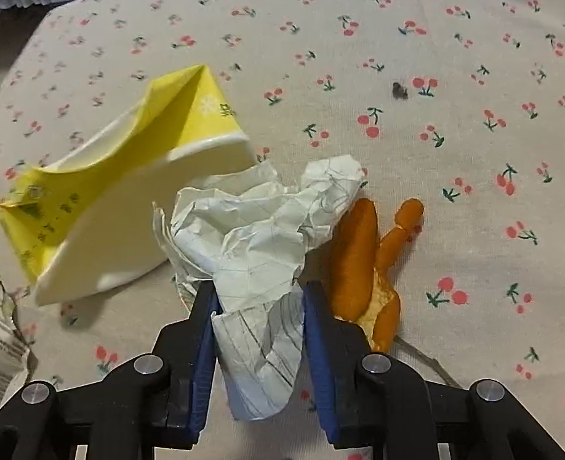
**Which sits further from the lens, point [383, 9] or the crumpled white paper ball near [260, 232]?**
Point [383, 9].

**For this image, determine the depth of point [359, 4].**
~21.8 centimeters.

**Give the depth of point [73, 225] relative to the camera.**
~14.9 centimeters.

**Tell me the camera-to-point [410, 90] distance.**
~18.8 centimeters.

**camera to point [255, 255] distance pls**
~11.1 centimeters.

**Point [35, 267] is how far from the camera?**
~14.0 centimeters.

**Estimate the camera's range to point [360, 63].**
~20.0 centimeters.

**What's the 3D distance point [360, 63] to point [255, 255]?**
~14.5 centimeters.

